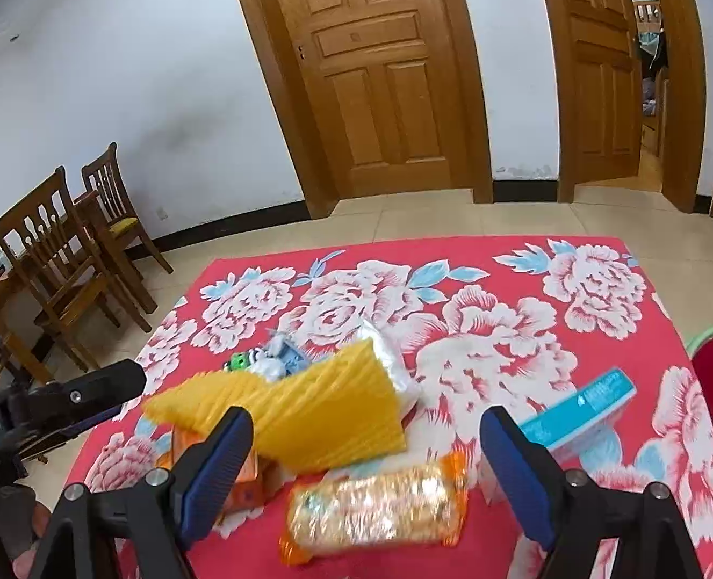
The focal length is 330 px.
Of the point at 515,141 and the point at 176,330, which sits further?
the point at 515,141

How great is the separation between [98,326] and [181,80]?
1.530 metres

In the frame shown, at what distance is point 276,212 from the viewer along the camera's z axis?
1.836 m

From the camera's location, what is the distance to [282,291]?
34.5 centimetres

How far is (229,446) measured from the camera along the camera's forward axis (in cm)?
8.8

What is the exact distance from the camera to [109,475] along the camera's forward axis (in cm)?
19.8

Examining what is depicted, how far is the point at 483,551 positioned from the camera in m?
0.118

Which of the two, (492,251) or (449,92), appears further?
(449,92)

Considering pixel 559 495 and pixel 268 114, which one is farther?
pixel 268 114

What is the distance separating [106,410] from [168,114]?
6.589 ft

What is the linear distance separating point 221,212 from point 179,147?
503mm

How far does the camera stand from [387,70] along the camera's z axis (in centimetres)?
138.5

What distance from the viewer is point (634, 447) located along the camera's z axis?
129 millimetres

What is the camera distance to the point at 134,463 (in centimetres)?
20.6

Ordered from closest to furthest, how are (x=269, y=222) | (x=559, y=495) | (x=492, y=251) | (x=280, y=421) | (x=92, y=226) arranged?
(x=559, y=495), (x=280, y=421), (x=492, y=251), (x=92, y=226), (x=269, y=222)

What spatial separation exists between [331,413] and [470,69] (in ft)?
4.932

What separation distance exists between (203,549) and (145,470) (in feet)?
0.312

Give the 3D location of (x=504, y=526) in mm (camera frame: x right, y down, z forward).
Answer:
(77, 121, 125)

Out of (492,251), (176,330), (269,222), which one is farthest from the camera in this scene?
(269,222)

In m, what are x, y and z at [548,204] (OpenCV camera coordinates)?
(0.949, -0.449, 1.413)

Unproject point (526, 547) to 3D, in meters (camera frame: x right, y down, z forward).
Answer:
(0.087, 0.129, 0.112)

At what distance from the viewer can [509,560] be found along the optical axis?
0.359 feet

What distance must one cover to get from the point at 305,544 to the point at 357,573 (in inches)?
1.29
